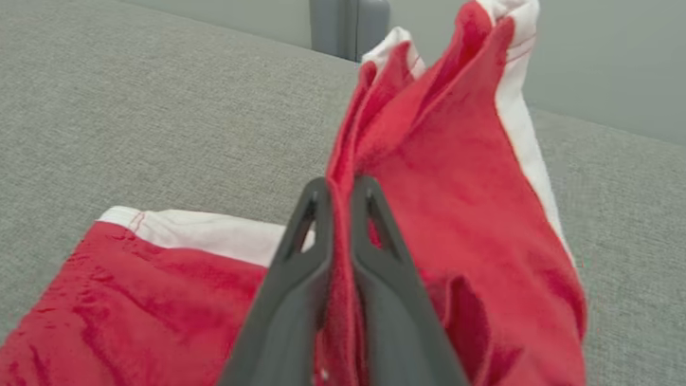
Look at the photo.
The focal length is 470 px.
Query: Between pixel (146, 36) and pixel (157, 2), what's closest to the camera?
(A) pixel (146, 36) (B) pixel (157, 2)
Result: A
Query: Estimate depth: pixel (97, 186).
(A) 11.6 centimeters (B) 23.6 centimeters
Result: B
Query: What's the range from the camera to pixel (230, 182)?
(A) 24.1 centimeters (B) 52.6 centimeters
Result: A
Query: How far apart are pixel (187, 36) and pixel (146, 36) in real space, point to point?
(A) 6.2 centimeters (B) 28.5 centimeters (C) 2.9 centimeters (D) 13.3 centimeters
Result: C
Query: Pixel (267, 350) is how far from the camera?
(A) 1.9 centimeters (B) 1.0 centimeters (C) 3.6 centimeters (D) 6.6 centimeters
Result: D
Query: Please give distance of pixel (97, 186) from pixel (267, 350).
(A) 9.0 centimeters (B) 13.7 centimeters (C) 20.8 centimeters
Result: C
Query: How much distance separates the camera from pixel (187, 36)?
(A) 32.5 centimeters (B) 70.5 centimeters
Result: A
